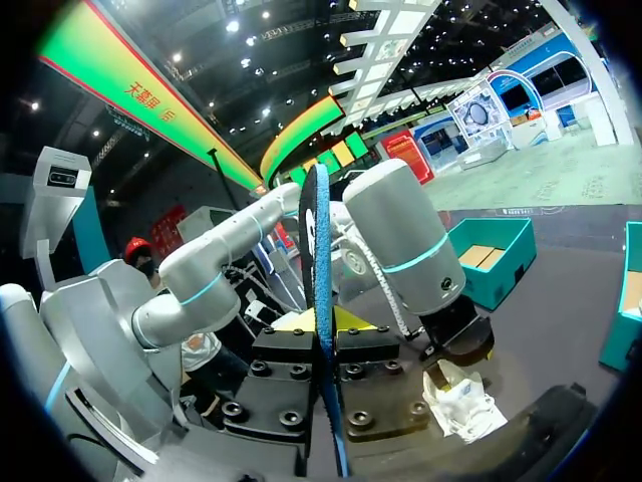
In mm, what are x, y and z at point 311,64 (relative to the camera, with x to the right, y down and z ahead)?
(-436, -5128, 5092)

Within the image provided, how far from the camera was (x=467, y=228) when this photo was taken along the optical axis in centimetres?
79.8

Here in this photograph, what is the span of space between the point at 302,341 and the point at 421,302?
19.5cm

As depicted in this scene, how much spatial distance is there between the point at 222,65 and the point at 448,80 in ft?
30.20

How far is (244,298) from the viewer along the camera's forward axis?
7.103 feet

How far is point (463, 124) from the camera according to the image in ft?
18.82

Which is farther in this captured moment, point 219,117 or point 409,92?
point 409,92

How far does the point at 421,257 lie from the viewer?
212 millimetres

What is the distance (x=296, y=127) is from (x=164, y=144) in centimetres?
458.6

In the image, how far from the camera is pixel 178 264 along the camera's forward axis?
13.43 inches

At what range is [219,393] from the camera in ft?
3.43

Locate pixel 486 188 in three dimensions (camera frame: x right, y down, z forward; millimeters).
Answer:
(3212, -855, 3311)

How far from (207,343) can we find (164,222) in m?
6.68

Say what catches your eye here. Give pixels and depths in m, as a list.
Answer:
- insole (324, 290): 0.095 m

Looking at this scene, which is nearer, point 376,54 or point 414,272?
point 414,272

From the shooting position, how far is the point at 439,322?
231 mm

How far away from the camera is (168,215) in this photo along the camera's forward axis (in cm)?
576.7
